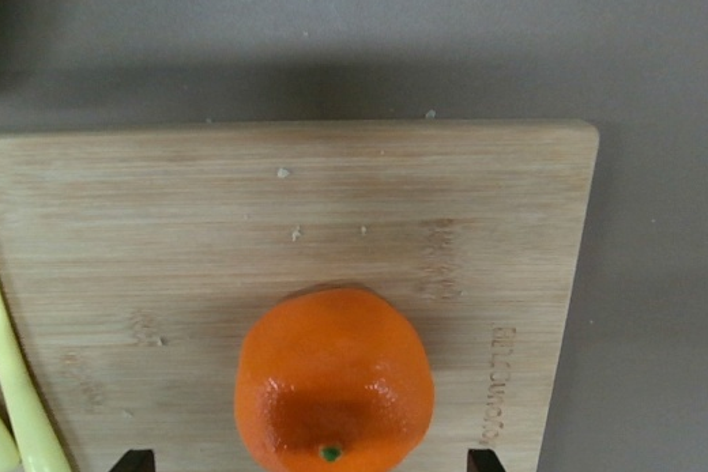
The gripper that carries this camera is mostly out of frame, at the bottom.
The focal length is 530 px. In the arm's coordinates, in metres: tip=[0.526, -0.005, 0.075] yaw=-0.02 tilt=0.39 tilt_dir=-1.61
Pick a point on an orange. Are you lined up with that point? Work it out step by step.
Orange: pixel (334, 381)
Where the gripper would land: (314, 437)
Gap right in the image ≈ 0.007 m
Gap up in the image ≈ 0.018 m
Image right, in the arm's axes = (cos(yaw), sin(yaw)) = (cos(-0.02), sin(-0.02)) = (1.000, -0.020)
Image up, in the arm's axes = (-sin(yaw), cos(yaw)) = (0.020, 1.000)
Move = gap right × image right + gap up × image up = 0.007 × (1.000, -0.020) + 0.018 × (0.020, 1.000) = (0.007, 0.018) m
Target = tip + move = (0.526, -0.005) + (0.007, 0.018) = (0.533, 0.013) m
Distance to move = √(0.007² + 0.018²) = 0.019 m
Lined up (within 0.02 m)? 0.019 < 0.02, so yes
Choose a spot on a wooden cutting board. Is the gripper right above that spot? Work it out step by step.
Wooden cutting board: pixel (143, 245)
Where the gripper would land: (314, 437)
Gap right in the image ≈ -0.068 m
Gap up in the image ≈ 0.043 m
Image right, in the arm's axes = (cos(yaw), sin(yaw)) = (cos(-0.02), sin(-0.02)) = (1.000, -0.020)
Image up, in the arm's axes = (-sin(yaw), cos(yaw)) = (0.020, 1.000)
Move = gap right × image right + gap up × image up = -0.068 × (1.000, -0.020) + 0.043 × (0.020, 1.000) = (-0.067, 0.044) m
Target = tip + move = (0.526, -0.005) + (-0.067, 0.044) = (0.459, 0.039) m
Distance to move = √((-0.067)² + 0.044²) = 0.080 m
Lined up (within 0.02 m)? 0.080 ≥ 0.02, so no
